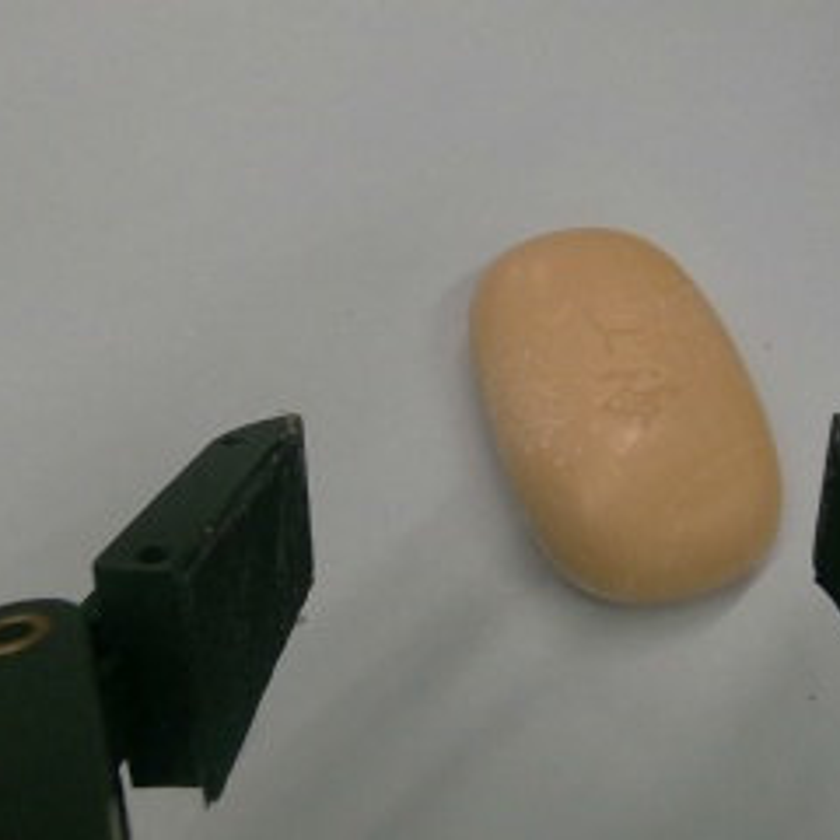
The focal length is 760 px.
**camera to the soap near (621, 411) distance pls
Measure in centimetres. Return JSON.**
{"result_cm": 15.4}

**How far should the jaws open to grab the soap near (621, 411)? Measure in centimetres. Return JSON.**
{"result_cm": 5.6}

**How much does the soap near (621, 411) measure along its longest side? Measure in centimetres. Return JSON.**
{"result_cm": 8.9}

